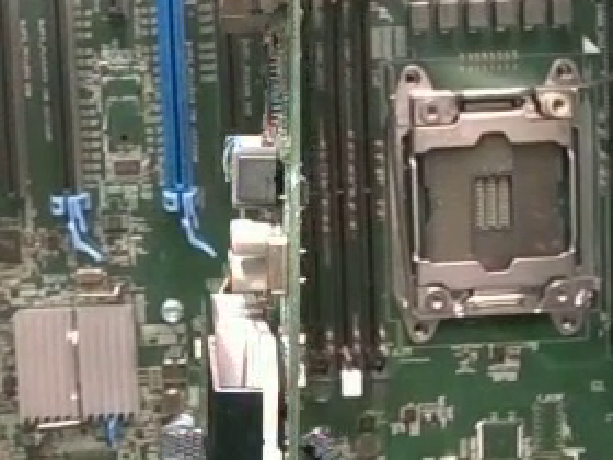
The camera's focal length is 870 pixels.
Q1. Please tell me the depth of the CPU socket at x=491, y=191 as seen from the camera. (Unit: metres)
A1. roughly 0.328 metres

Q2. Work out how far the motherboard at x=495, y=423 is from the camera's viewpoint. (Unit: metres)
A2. roughly 0.342 metres

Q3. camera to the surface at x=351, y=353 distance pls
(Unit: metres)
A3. roughly 0.327 metres

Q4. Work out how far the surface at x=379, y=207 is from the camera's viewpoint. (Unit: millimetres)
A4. roughly 325 millimetres

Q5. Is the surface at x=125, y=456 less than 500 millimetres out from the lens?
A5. yes

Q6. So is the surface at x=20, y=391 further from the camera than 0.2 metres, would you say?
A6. yes

